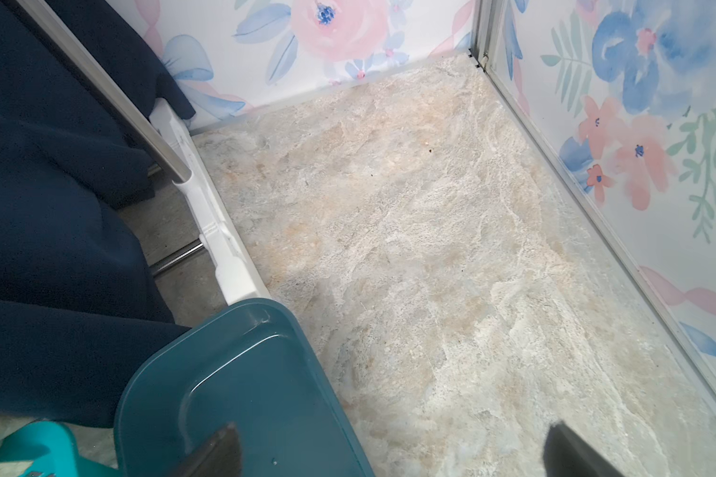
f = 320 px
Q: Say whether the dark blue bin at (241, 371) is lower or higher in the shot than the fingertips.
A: Higher
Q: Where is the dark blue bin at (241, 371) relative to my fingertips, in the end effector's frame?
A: Left: 6.6 in, then down: 6.2 in, then forward: 7.3 in
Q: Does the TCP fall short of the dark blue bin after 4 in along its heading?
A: Yes
